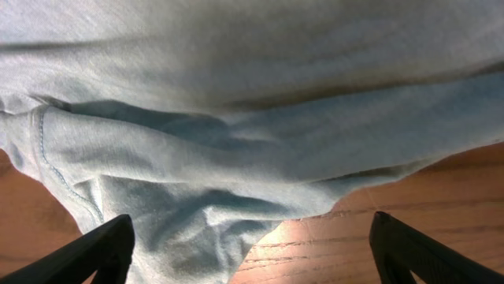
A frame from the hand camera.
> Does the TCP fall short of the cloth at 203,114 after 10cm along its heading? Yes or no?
No.
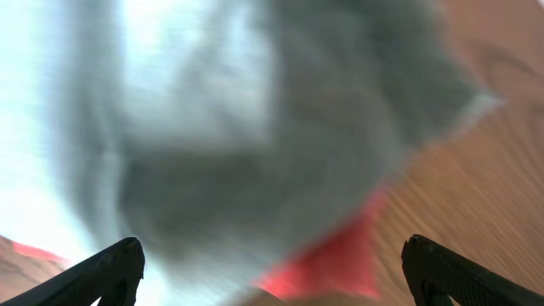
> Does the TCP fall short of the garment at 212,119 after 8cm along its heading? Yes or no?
Yes.
